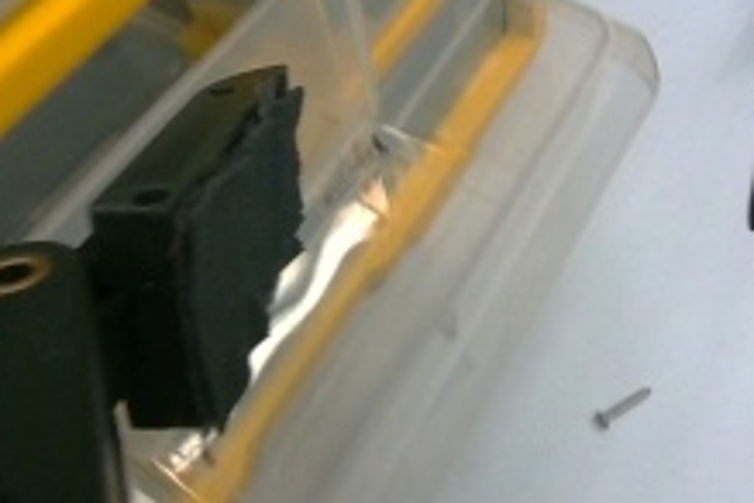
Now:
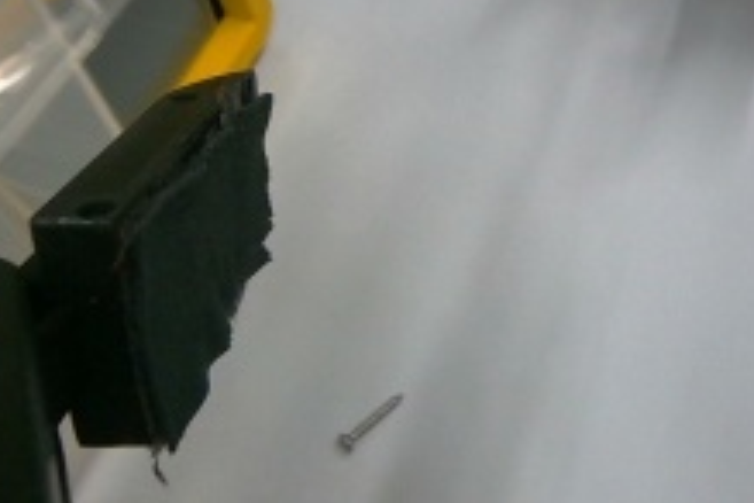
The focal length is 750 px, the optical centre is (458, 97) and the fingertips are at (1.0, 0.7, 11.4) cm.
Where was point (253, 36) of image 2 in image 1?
[530, 51]
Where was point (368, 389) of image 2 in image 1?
[621, 377]
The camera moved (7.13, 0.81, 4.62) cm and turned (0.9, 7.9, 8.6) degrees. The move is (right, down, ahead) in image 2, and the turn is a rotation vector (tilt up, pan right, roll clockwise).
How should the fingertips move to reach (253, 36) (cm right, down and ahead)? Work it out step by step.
Match in image 1: (530, 51)
Lens distortion: small
Without the rotation = (530, 51) rotated by (-0.9, -7.9, -8.6) degrees = (420, 60)
Shift in x = 420 - 253 = 167 px
Pixels from centre = 420 - 458 = -38 px
Depth = (focal length · move right - pixels from centre · move ahead) / shift = (750 · 7.13 - (-38) · 4.62) / 167 = (5347.5 - (-175.56)) / 167 = 5523.06 / 167 = 33.1 cm
Right of the camera = (x - centre x) · depth / focal length = (253 - 458) · 33.1 / 750 = -9.0 cm
Down from the camera = (y - centre y) · depth / focal length = (36 - 97) · 33.1 / 750 = -2.7 cm
From the fingertips = (right, down, depth) - fingertips = (-9.0, -2.7, 33.1) - (1.0, 0.7, 11.4) = (-10.0, -3.4, 21.7) cm
If I closed now, would that point be between the fingertips? no
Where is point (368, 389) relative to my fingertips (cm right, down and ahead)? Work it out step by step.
Match in image 1: (621, 377)
Lens distortion: small
Without the rotation = (621, 377) rotated by (-0.9, -7.9, -8.6) degrees = (556, 364)
Shift in x = 556 - 368 = 188 px
Pixels from centre = 556 - 458 = 98 px
Depth = (focal length · move right - pixels from centre · move ahead) / shift = (750 · 7.13 - 98 · 4.62) / 188 = (5347.5 - 452.76) / 188 = 4894.74 / 188 = 26.0 cm
Right of the camera = (x - centre x) · depth / focal length = (368 - 458) · 26.0 / 750 = -3.1 cm
Down from the camera = (y - centre y) · depth / focal length = (389 - 97) · 26.0 / 750 = 10.1 cm
From the fingertips = (right, down, depth) - fingertips = (-3.1, 10.1, 26.0) - (1.0, 0.7, 11.4) = (-4.1, 9.4, 14.6) cm
If I closed now, would that point be between the fingertips? no
